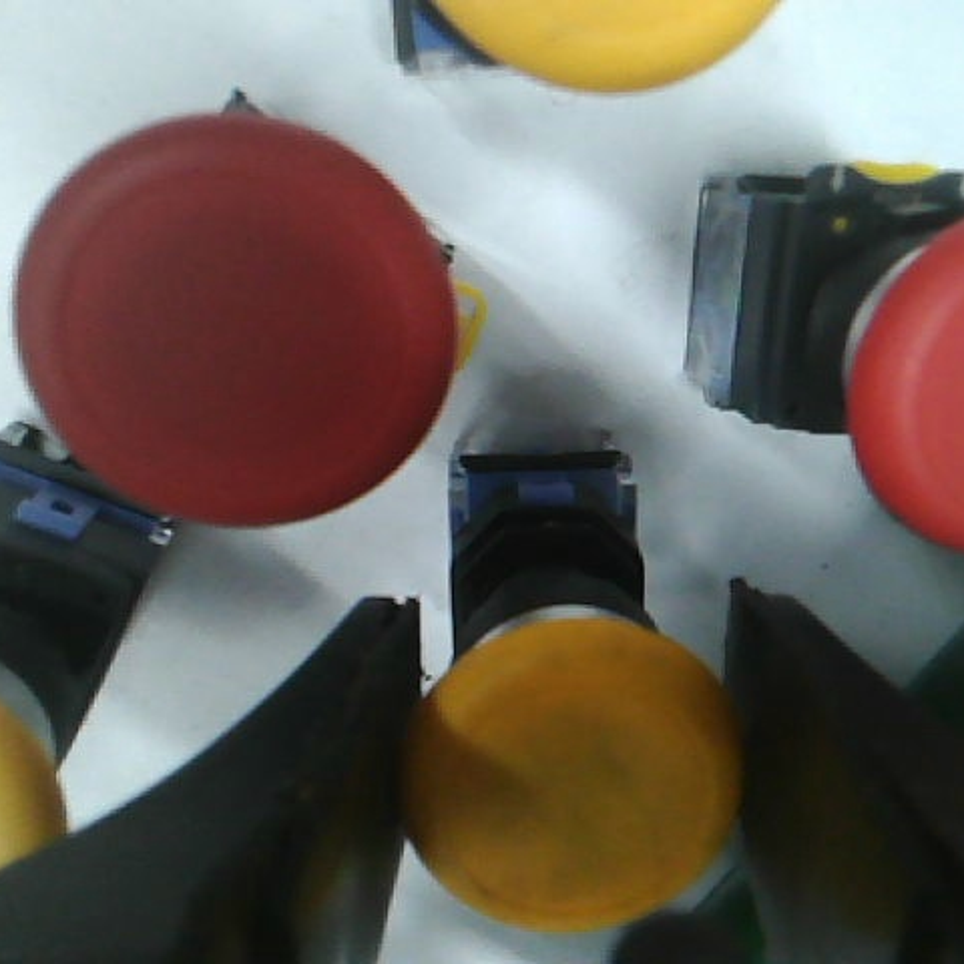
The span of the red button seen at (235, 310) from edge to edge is 3.7 cm.
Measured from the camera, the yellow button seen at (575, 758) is 10.1 cm away.
